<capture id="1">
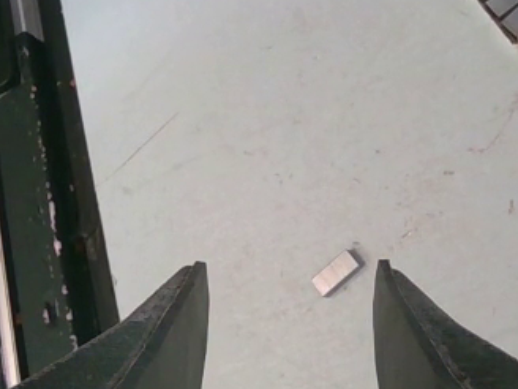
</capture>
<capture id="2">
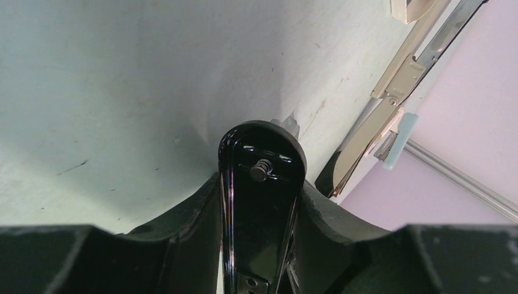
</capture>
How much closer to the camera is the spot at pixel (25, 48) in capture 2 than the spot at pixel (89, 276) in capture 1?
400 mm.

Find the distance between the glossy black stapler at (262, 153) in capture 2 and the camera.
Approximately 109 mm.

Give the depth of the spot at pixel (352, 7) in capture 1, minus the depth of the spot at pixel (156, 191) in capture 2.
291 mm.

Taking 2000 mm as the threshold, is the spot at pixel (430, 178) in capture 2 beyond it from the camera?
No.

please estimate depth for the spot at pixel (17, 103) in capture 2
Approximately 62 mm.

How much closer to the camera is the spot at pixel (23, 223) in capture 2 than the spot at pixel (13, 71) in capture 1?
429 mm.

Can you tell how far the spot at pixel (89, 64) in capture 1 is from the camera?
Approximately 495 mm.

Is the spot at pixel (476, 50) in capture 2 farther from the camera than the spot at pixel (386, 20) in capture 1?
Yes.

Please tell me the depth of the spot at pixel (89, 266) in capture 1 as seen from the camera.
Approximately 459 mm.

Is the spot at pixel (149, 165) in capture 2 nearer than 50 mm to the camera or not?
No.

